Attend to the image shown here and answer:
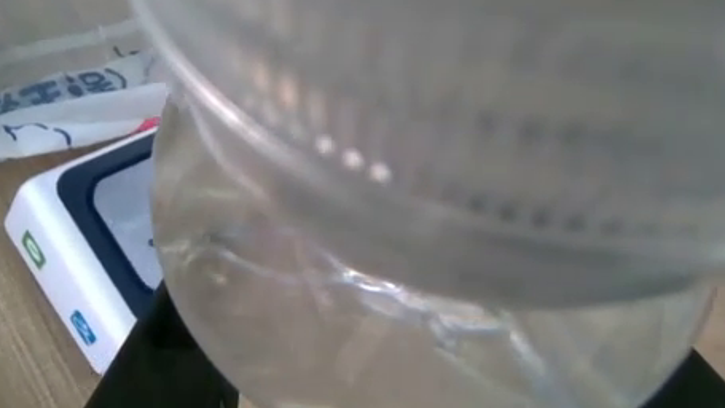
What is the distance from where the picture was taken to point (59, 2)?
0.329 metres

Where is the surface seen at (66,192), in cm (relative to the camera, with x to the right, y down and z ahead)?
(-13.9, -0.6, 23.5)

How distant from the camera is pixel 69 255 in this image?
0.745 ft

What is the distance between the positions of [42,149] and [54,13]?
5.34 inches

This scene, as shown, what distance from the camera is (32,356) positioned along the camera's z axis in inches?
9.74

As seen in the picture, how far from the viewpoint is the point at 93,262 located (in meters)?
0.231

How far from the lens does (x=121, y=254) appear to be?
23.9cm

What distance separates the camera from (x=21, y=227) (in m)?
0.243

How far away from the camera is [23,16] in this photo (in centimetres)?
31.1

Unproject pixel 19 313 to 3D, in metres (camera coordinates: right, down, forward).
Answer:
(-0.174, 0.056, 0.251)

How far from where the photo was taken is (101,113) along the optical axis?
10.45 inches

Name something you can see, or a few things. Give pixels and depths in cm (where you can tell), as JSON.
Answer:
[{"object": "scanner", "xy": [83, 255], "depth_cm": 23.0}, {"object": "container", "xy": [461, 217]}]
